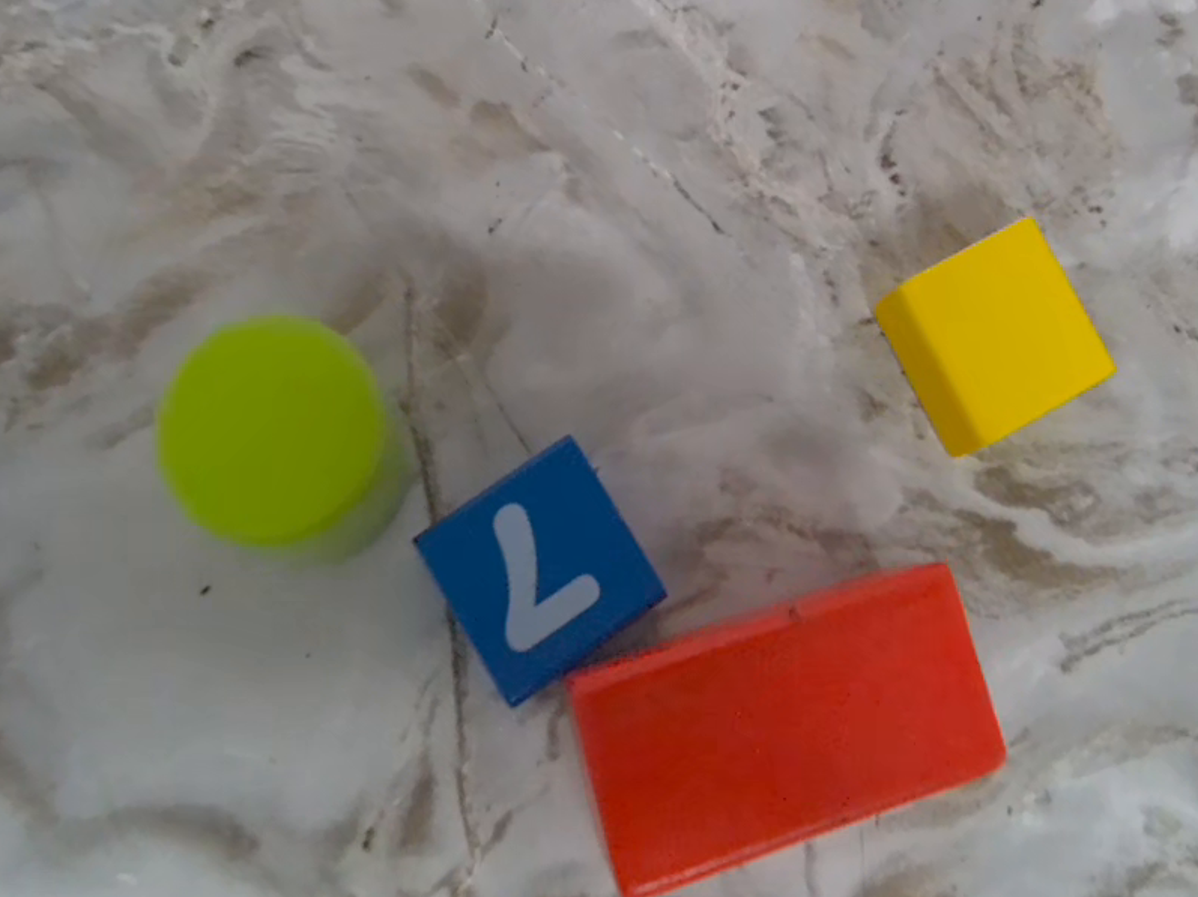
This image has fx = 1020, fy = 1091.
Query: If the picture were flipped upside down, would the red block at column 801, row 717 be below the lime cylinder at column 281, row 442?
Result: No
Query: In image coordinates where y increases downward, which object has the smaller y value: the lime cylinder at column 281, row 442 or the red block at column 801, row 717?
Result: The lime cylinder
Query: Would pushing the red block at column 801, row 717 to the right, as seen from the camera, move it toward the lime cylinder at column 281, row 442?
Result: No
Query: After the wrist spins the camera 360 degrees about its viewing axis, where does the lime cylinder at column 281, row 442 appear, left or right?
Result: Left
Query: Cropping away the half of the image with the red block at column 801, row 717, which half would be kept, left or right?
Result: Left
